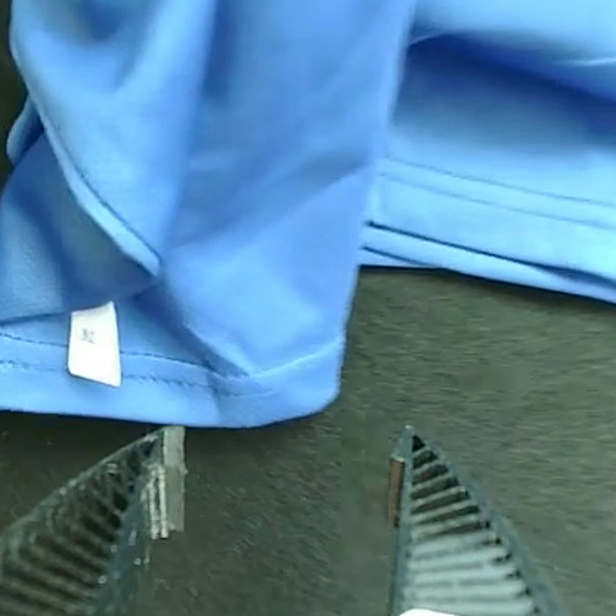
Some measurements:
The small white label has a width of 0.4 inches.
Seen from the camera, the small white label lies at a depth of 5.8 inches.
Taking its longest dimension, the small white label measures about 0.6 inches.
